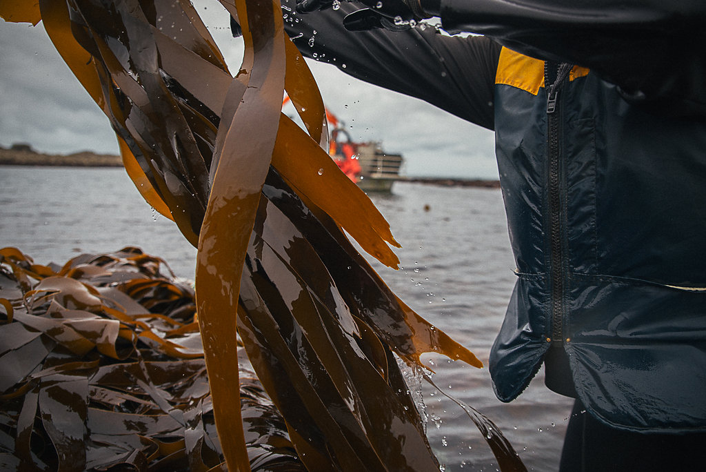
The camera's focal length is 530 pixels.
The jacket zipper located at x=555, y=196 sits 842 millimeters from the camera.
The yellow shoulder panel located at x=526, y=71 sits 881 millimeters from the camera.
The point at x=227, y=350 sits 579 millimeters from the camera.
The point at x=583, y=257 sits 833 millimeters from the camera.
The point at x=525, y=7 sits 697 millimeters from the camera.
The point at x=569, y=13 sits 687 millimeters from the camera.
